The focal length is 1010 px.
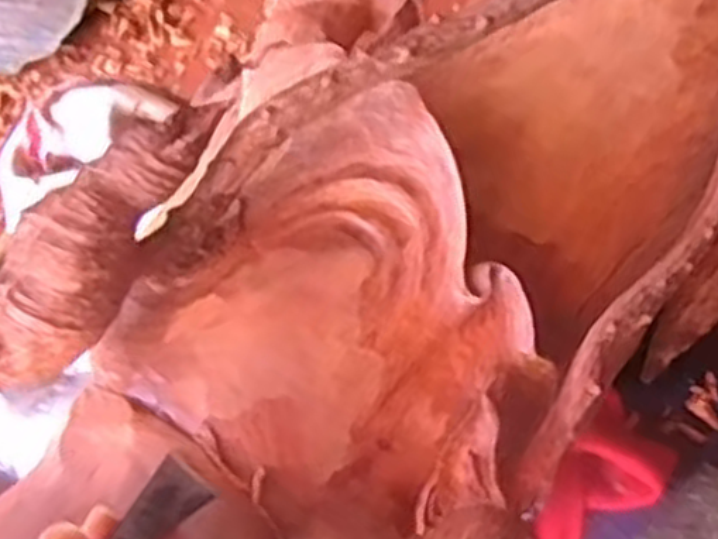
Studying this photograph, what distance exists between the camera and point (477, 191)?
32.6 centimetres

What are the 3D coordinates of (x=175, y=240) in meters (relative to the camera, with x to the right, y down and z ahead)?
(-0.050, -0.007, 0.290)

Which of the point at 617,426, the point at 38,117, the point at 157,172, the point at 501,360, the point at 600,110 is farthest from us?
the point at 38,117

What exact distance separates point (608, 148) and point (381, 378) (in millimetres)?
127

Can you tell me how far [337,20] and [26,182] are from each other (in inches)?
6.69

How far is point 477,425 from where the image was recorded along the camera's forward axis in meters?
0.277

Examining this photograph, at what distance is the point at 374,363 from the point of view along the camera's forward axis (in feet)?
0.947

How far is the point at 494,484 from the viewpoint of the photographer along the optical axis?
0.895ft

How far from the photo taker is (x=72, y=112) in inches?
19.93

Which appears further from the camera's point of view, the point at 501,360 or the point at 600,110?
the point at 600,110

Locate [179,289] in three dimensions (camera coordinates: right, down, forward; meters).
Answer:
(-0.049, 0.006, 0.294)

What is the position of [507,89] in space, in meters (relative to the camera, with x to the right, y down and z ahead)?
(0.052, -0.062, 0.351)

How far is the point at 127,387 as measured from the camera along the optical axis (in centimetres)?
28.9

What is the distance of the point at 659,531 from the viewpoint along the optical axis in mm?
412

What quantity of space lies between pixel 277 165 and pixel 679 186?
0.151 m

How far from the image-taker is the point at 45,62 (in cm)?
72.7

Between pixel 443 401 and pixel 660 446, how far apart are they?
0.158 m

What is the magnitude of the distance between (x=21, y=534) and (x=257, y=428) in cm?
6.5

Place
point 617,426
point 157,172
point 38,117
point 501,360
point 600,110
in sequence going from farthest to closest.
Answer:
point 38,117 → point 617,426 → point 600,110 → point 501,360 → point 157,172

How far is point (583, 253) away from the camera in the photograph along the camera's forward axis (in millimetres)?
335

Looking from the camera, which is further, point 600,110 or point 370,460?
point 600,110

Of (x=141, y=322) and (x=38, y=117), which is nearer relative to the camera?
(x=141, y=322)
